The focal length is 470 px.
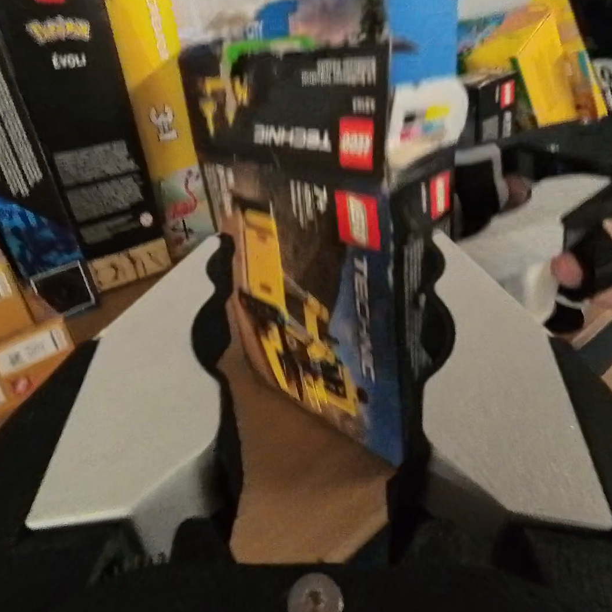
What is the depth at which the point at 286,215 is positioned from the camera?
0.649 feet

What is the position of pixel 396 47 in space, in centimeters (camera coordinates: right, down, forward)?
(2.8, -8.0, 13.8)

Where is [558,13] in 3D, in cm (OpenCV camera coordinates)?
(29.7, -34.5, 51.4)

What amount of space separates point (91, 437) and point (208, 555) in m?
0.03

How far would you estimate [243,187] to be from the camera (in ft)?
0.69

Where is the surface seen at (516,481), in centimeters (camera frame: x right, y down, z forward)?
(3.0, 2.4, 6.6)

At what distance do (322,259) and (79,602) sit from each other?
152mm

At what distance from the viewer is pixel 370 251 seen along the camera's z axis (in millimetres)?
173

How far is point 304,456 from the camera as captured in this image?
245mm

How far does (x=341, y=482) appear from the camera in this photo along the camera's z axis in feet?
0.75

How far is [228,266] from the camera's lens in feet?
0.43

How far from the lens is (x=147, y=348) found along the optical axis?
3.62 inches

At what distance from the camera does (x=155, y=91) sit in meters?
0.41

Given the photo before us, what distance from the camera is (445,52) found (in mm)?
357
